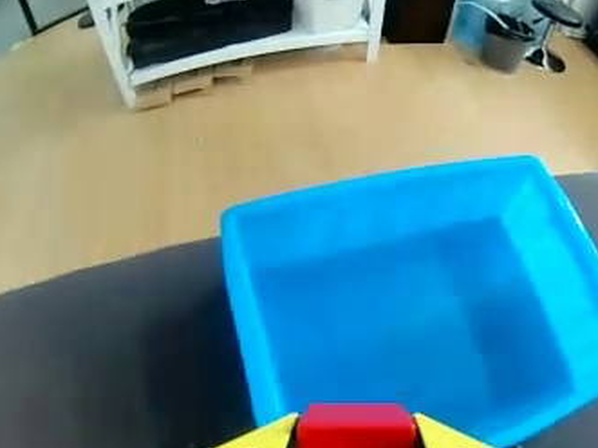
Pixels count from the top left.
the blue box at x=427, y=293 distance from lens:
256 mm
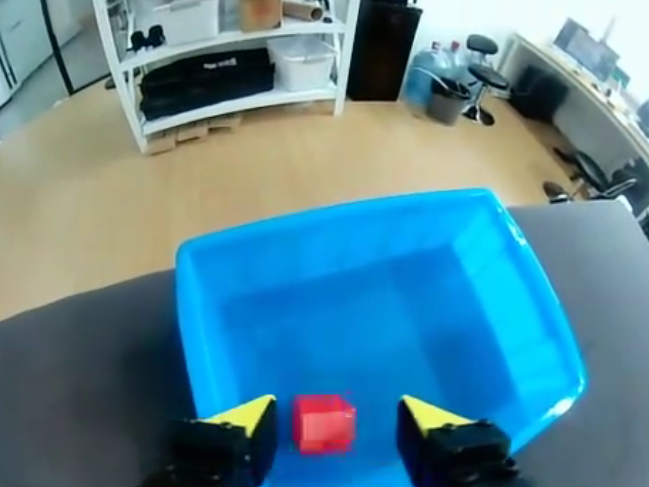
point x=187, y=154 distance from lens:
1360 mm
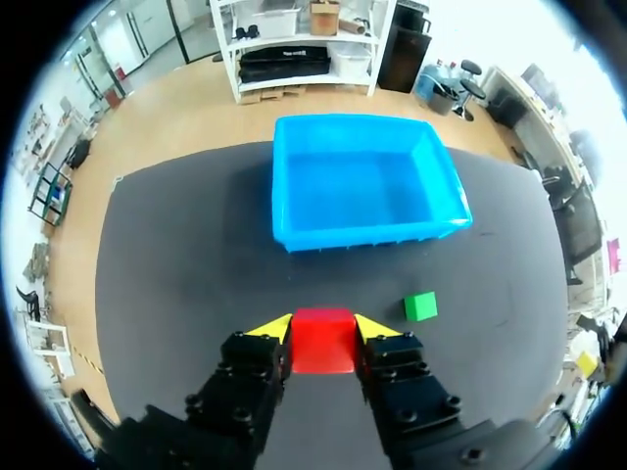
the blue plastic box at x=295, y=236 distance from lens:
185 mm
